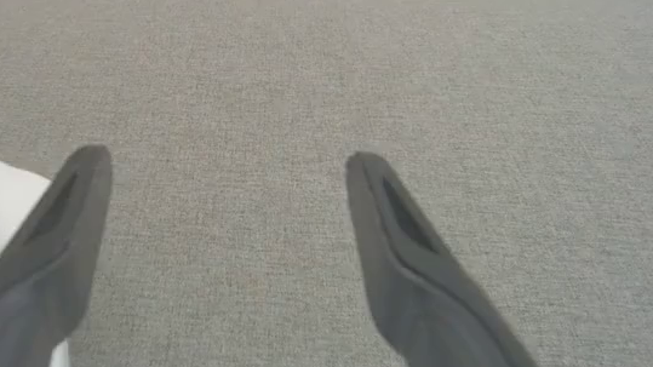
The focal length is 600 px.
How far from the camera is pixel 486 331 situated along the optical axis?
0.076 m

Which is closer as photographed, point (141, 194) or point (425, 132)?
point (141, 194)

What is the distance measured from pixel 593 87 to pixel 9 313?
0.343 m

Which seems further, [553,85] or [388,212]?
[553,85]

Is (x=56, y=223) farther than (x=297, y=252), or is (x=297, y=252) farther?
(x=297, y=252)

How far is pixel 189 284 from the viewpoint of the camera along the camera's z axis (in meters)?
0.229

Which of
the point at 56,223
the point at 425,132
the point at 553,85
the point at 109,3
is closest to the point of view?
the point at 56,223

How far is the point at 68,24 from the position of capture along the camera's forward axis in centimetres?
36.8

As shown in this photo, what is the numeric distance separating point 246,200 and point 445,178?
0.090 meters

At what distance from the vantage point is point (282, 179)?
0.895 ft

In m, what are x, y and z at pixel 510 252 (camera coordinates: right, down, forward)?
(0.071, 0.026, 0.259)

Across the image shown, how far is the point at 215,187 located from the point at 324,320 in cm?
7.8

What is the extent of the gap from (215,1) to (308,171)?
0.614 feet

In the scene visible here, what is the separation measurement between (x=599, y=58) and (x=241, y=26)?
0.699 feet

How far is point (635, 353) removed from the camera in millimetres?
235

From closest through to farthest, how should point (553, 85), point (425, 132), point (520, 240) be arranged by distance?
point (520, 240), point (425, 132), point (553, 85)

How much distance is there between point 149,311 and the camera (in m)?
0.220

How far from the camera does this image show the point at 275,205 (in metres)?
0.261

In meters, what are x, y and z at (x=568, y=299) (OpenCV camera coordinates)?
(0.087, 0.042, 0.247)

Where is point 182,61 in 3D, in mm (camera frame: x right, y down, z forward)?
(-83, -71, 338)

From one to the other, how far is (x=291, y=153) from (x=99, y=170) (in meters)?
0.192

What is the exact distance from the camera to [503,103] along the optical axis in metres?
0.332

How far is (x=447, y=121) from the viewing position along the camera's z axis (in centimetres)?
31.6
